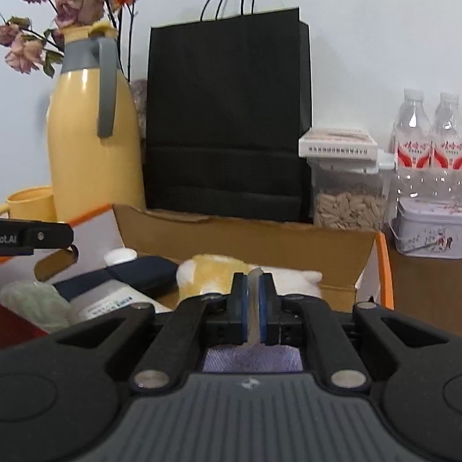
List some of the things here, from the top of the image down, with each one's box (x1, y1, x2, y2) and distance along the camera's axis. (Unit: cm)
- black paper bag: [145, 8, 311, 221]; 47.0 cm
- yellow thermos jug: [47, 22, 145, 221]; 38.5 cm
- dried pink rose: [5, 33, 43, 74]; 42.4 cm
- clear plastic bottle: [393, 89, 432, 197]; 45.7 cm
- clear plastic food container: [308, 152, 395, 230]; 43.3 cm
- yellow white plush toy: [177, 255, 322, 301]; 20.5 cm

